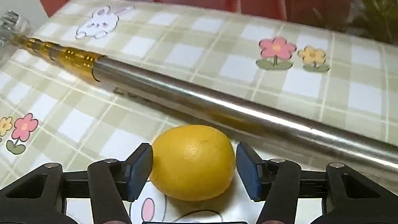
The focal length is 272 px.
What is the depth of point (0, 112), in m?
0.29
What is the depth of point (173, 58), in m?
0.30
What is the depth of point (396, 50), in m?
0.26
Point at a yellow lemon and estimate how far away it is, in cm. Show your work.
Position in the image: (193, 162)
Edges: (190, 202), (195, 124)
Span in pixels = √((195 − 190)² + (202 − 124)²) = 78 px
Actual span ≈ 5.1 cm
Distance = focal length × actual span ÷ span in pixels = 272 × 5.1 ÷ 78 = 17.8 cm
